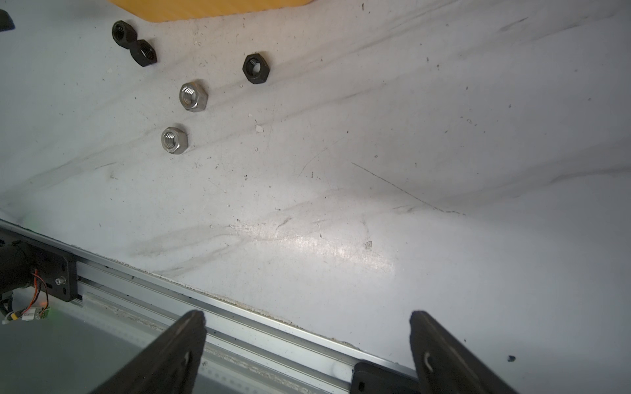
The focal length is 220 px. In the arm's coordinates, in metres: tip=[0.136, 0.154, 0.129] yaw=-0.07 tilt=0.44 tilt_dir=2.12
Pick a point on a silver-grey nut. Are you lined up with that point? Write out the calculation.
Silver-grey nut: pixel (174, 138)
Spot straight below the gripper: (341, 241)
Error right in the picture: about -0.184 m
Error up in the picture: about 0.093 m
Picture right, in the arm's axes = (cos(yaw), sin(yaw)) = (cos(-0.07), sin(-0.07)) = (0.998, -0.070)
Picture up, in the arm's axes = (-sin(yaw), cos(yaw)) = (0.070, 0.998)
Move = error right * picture right + error up * picture up = -0.184 * (0.998, -0.070) + 0.093 * (0.070, 0.998) = (-0.177, 0.106) m
Target = tip + move = (0.136, 0.154) + (-0.177, 0.106) = (-0.041, 0.260) m
Distance to move = sqrt((-0.177)^2 + 0.106^2) = 0.206 m
Lined up (within 0.02 m)? 0.206 >= 0.02, so no
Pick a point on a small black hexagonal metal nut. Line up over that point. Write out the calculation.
Small black hexagonal metal nut: pixel (143, 52)
Spot straight below the gripper: (341, 241)
Error right in the picture: about -0.207 m
Error up in the picture: about 0.174 m
Picture right, in the arm's axes = (cos(yaw), sin(yaw)) = (cos(-0.07), sin(-0.07)) = (0.998, -0.070)
Picture up, in the arm's axes = (-sin(yaw), cos(yaw)) = (0.070, 0.998)
Move = error right * picture right + error up * picture up = -0.207 * (0.998, -0.070) + 0.174 * (0.070, 0.998) = (-0.194, 0.188) m
Target = tip + move = (0.136, 0.154) + (-0.194, 0.188) = (-0.058, 0.342) m
Distance to move = sqrt((-0.194)^2 + 0.188^2) = 0.270 m
Lined up before the move (within 0.02 m)? 0.270 >= 0.02, so no
